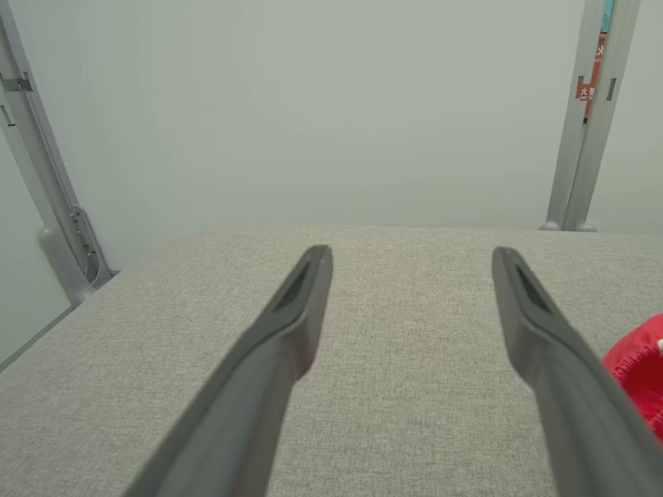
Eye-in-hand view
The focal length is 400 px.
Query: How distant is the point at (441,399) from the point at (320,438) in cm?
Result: 7.4 centimeters.
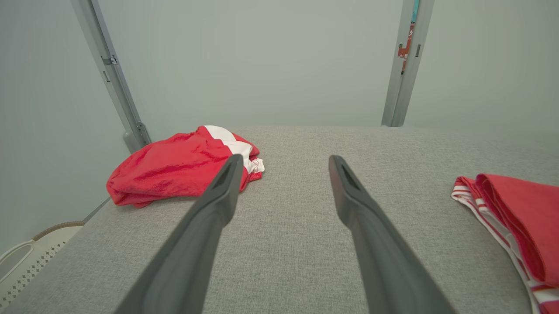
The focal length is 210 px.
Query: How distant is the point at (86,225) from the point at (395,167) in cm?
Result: 44.6 centimeters.
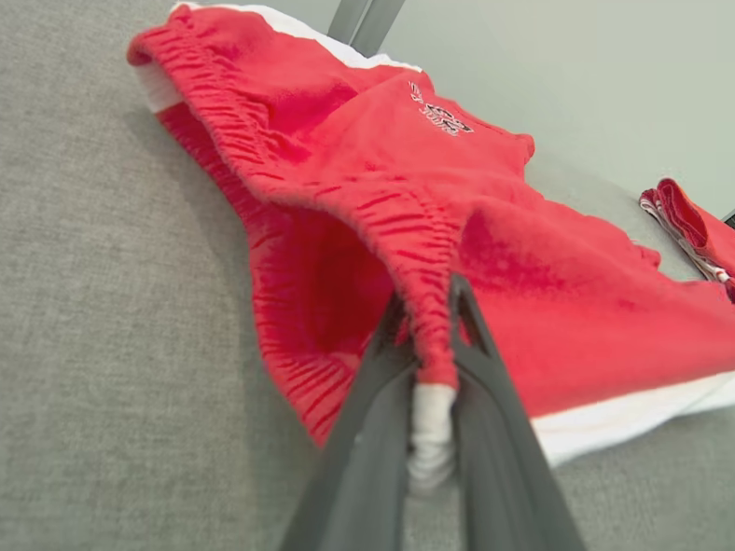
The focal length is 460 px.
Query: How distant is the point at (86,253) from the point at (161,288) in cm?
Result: 2.3 centimeters.
